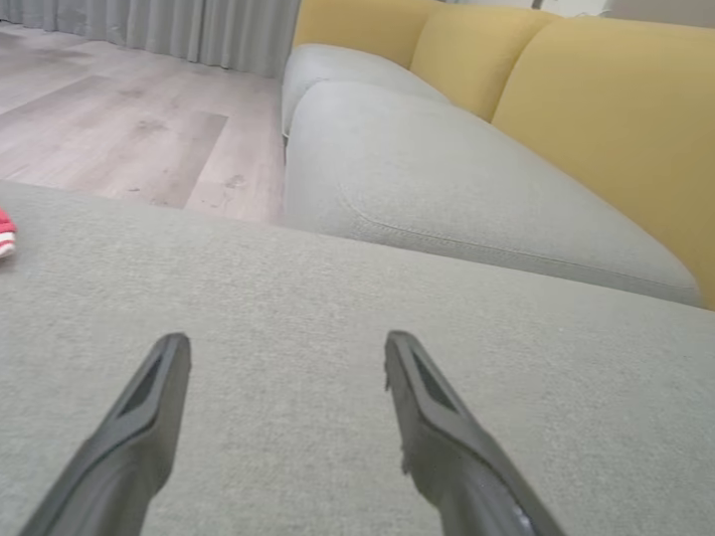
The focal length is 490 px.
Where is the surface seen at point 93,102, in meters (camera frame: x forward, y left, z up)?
(1.962, 1.100, 0.701)

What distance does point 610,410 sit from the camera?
0.30 metres

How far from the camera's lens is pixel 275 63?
353.8 centimetres

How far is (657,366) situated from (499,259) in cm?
30.7

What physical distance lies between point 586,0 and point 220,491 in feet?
7.18

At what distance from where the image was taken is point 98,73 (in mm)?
2434

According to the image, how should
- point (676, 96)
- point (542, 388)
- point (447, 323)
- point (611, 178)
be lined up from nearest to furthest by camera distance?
point (542, 388) → point (447, 323) → point (676, 96) → point (611, 178)

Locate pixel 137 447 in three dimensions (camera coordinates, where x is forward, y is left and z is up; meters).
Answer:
(0.070, 0.034, -0.028)

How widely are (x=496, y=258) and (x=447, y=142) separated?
393 mm

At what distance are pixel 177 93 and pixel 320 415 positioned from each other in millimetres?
2599

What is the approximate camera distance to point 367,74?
177.5cm

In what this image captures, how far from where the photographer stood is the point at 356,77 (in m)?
1.63

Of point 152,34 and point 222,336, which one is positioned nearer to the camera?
point 222,336

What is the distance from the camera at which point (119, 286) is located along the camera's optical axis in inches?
10.97

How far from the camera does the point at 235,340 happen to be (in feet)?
0.86

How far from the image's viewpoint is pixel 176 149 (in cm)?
171.3

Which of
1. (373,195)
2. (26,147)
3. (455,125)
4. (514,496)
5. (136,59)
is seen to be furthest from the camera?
(136,59)

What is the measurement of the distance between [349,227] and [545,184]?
0.41 metres

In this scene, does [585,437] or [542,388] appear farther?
[542,388]

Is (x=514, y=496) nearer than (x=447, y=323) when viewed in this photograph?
Yes

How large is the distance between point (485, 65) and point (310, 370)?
5.734 ft

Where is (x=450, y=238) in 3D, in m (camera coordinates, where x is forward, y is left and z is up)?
(0.644, -0.114, 0.036)

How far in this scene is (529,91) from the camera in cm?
149.6
